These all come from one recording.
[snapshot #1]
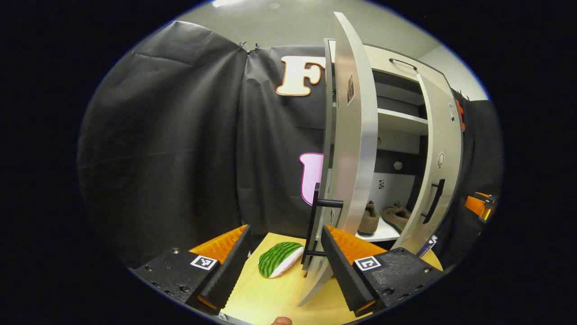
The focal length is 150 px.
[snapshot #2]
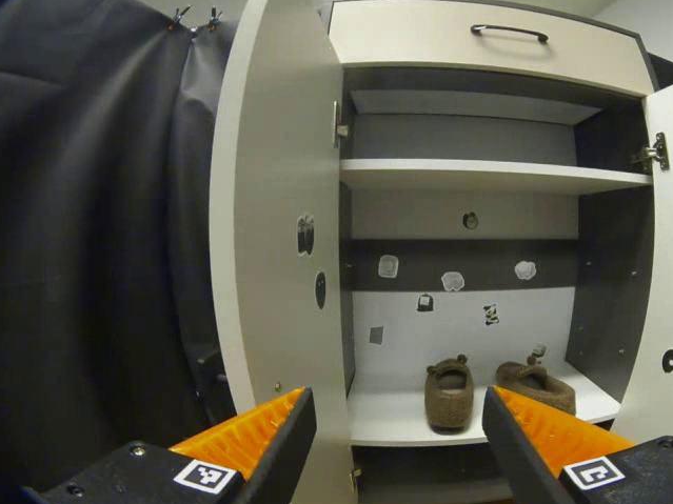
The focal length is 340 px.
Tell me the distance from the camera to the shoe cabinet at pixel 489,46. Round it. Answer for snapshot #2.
34 centimeters
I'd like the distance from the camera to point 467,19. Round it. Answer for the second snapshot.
34 centimeters
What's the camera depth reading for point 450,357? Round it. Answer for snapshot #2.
67 centimeters
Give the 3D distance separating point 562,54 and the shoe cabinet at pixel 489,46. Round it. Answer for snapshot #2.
11 centimeters
